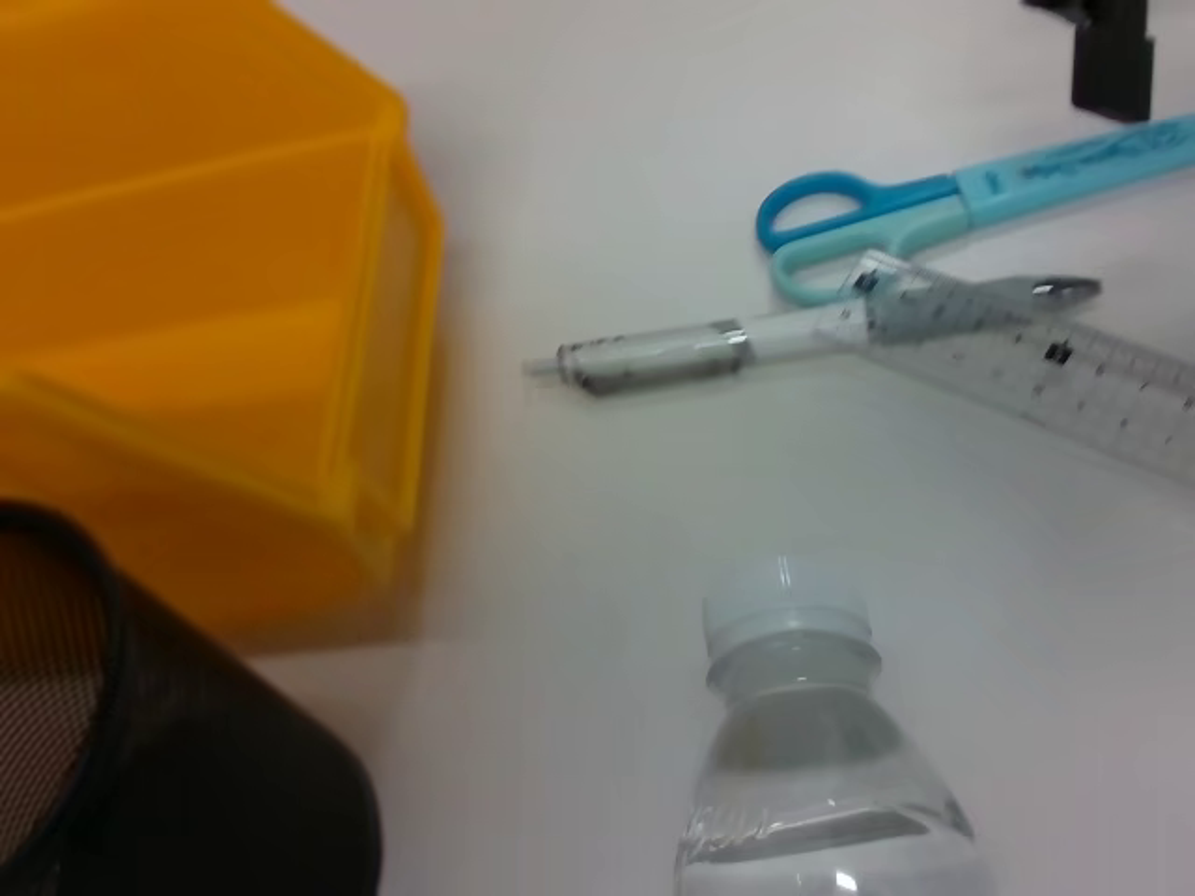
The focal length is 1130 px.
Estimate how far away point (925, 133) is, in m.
0.34
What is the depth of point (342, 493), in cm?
24.1
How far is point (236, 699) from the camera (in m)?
0.22
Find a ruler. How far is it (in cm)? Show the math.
Pixel: (1102, 391)
Endpoints: (1008, 412), (1044, 316)
Size in the image = √((1044 − 1008)² + (412 − 316)²) = 103 px
True size ≈ 2.6 cm
Depth = focal length × true size ÷ size in the image = 1130 × 2.6 ÷ 103 = 28.5 cm
